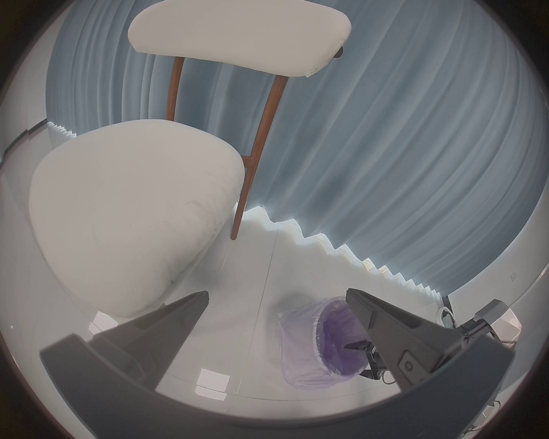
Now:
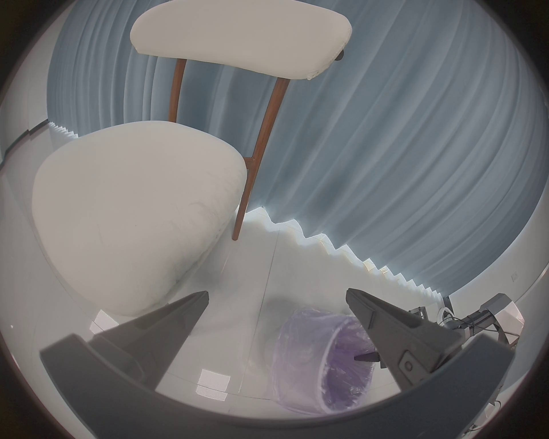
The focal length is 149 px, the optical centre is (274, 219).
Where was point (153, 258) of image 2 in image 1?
[146, 258]
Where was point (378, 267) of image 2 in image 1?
[377, 266]
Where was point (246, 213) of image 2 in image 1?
[245, 212]
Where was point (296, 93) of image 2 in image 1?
[295, 91]
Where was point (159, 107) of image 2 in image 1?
[157, 106]
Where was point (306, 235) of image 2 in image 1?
[305, 235]
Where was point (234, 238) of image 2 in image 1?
[233, 238]
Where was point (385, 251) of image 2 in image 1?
[384, 251]
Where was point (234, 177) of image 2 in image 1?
[232, 175]
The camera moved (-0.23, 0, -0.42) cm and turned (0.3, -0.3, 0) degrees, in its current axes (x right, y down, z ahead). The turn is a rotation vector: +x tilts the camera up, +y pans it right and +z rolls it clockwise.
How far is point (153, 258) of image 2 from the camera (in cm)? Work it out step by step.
Match in image 1: (146, 258)
Lens distortion: too large to triangulate
Depth ≈ 10.1 cm
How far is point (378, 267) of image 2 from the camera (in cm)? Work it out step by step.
Match in image 1: (377, 266)
Lens distortion: too large to triangulate
Depth ≈ 87.9 cm
